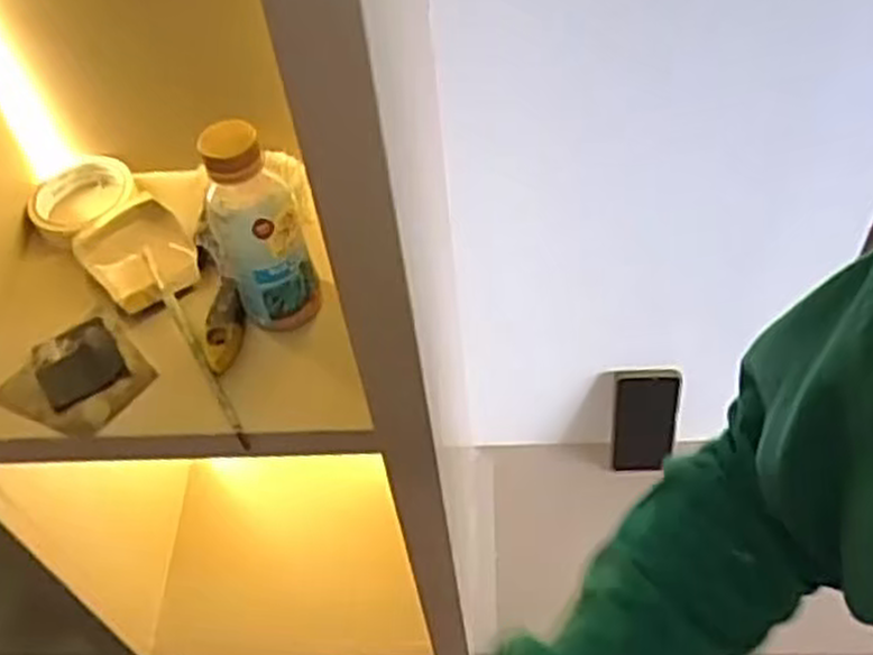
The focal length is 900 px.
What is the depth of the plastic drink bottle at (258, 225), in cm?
64.2
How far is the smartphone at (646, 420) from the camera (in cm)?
110.6
